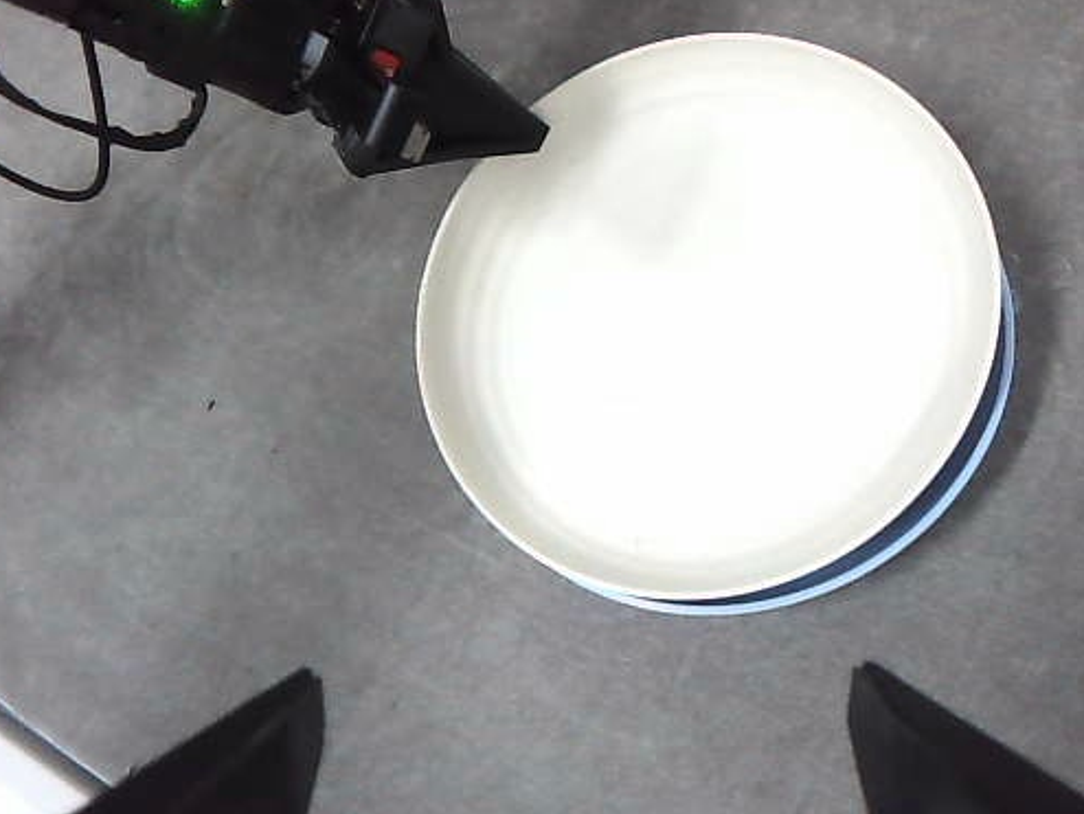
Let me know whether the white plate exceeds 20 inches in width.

No

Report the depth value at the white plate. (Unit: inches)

15.0 inches

